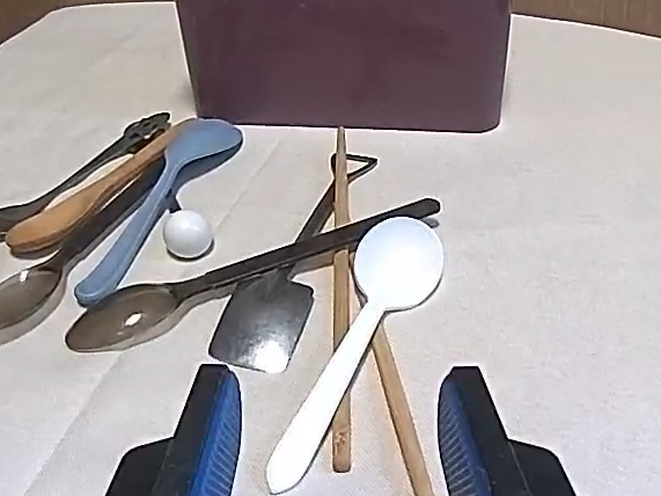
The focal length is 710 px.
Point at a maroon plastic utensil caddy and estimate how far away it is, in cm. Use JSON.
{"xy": [303, 20], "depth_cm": 36.5}
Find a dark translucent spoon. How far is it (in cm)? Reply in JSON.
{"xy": [137, 313], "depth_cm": 27.2}
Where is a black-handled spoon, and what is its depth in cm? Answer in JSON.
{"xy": [1, 218], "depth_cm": 33.3}
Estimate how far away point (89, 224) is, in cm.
32.2
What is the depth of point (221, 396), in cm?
10.8
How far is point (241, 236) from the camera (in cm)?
31.8
